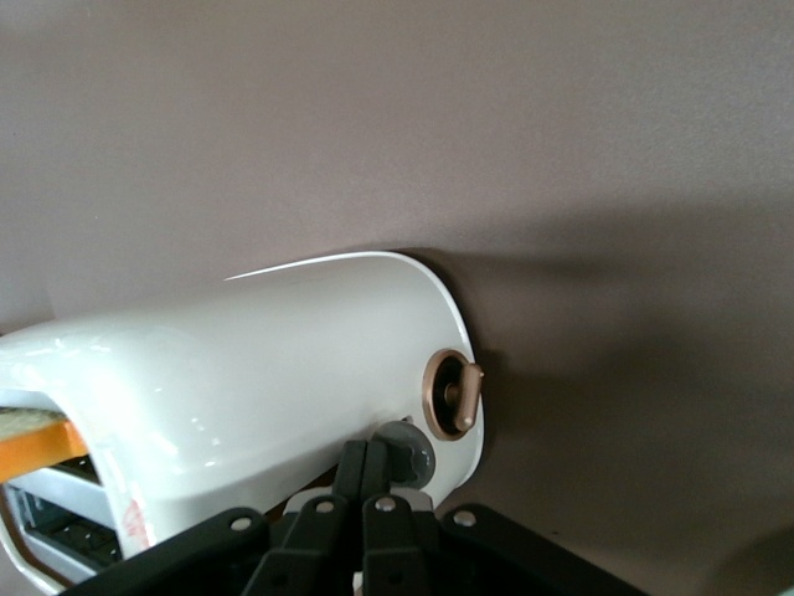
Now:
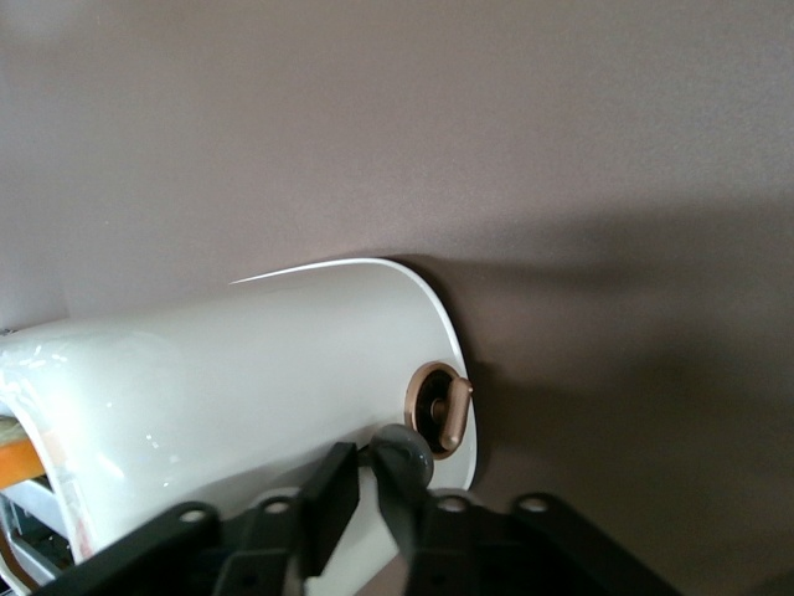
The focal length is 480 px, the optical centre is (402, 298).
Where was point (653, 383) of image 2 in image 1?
[649, 365]
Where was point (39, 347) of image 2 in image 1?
[82, 335]
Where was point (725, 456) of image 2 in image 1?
[714, 430]
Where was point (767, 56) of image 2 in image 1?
[754, 66]
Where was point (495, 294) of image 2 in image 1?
[500, 285]
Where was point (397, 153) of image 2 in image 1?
[404, 150]
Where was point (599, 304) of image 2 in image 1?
[600, 293]
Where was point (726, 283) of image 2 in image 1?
[716, 272]
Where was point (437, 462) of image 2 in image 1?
[447, 447]
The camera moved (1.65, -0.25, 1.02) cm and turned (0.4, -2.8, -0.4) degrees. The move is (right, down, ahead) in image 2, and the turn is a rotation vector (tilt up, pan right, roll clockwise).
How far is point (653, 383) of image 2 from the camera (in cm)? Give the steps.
Match in image 1: (649, 365)
Lens distortion: small
Without the rotation = (649, 365) rotated by (-0.4, 2.8, 0.4) degrees = (679, 372)
Disparity in x = 679 - 653 = 26 px
Pixels from centre = 679 - 402 = 277 px
Depth = (focal length · move right - pixels from centre · move ahead) / disparity = (480 · 1.65 - 277 · 1.02) / 26 = (792 - 282.54) / 26 = 509.46 / 26 = 19.6 cm
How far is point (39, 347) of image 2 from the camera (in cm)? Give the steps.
Match in image 1: (82, 335)
Lens distortion: small
Without the rotation = (82, 335) rotated by (-0.4, 2.8, 0.4) degrees = (114, 335)
Disparity in x = 114 - 39 = 75 px
Pixels from centre = 114 - 402 = -288 px
Depth = (focal length · move right - pixels from centre · move ahead) / disparity = (480 · 1.65 - (-288) · 1.02) / 75 = (792 - (-293.76)) / 75 = 1085.76 / 75 = 14.5 cm
